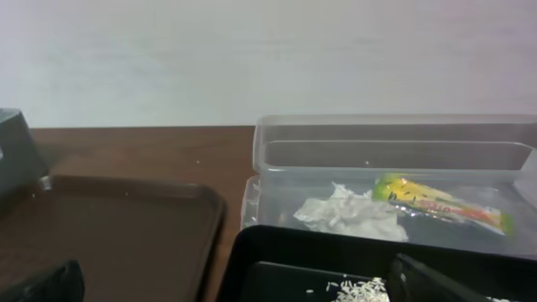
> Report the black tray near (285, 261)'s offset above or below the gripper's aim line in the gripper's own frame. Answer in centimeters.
down by 13.7 cm
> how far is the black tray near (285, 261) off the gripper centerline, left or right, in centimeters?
right by 5.5 cm
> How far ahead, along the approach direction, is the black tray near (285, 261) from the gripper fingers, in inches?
6.7 in
